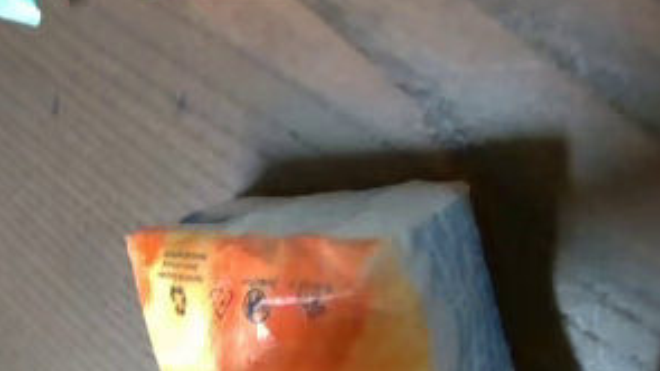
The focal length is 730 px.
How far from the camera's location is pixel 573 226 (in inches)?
3.95

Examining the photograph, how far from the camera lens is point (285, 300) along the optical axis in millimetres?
93

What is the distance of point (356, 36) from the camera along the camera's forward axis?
113 mm

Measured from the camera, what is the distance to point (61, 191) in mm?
166

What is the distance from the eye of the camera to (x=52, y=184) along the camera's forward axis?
6.61 inches

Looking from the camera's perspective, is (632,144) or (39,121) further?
(39,121)

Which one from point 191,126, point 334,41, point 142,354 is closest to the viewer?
point 334,41

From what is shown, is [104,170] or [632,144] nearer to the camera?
[632,144]

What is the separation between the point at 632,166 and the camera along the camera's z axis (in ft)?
0.308

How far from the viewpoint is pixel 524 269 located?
0.106m

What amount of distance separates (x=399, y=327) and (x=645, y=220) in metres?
0.036

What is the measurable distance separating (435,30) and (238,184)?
0.049m

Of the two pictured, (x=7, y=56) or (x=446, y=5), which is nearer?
(x=446, y=5)

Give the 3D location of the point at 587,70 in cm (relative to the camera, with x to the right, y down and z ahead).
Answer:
(3.4, -1.5, 9.5)

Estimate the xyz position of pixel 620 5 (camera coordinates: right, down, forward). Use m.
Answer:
(0.036, -0.022, 0.090)

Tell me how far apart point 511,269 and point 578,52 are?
33mm

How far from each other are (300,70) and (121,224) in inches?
2.39

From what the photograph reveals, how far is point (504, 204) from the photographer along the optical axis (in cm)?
10.6

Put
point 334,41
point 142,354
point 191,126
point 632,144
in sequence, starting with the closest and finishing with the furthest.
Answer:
point 632,144 → point 334,41 → point 191,126 → point 142,354

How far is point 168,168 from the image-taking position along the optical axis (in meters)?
0.145

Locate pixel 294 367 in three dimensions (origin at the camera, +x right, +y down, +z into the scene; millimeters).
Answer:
(-5, 24, 94)

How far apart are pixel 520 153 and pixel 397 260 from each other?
0.027m

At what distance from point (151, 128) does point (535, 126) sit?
0.078 metres
